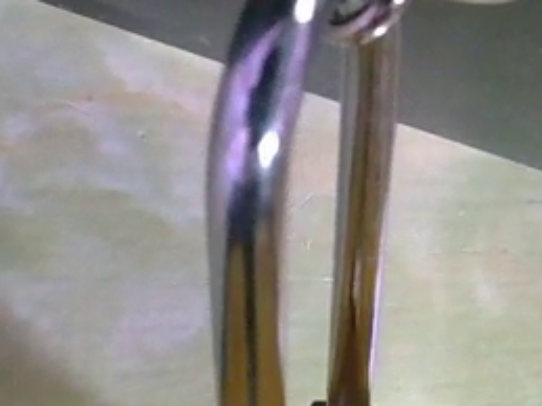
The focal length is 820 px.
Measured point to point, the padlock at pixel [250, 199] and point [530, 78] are 51 mm apart.
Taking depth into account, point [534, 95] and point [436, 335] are 48 mm apart.
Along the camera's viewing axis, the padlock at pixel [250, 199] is 45 mm out.
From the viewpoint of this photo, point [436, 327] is 126 mm away.
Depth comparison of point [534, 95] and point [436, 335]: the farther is point [436, 335].
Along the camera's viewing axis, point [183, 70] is 106 mm out.
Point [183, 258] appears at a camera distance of 107 mm.
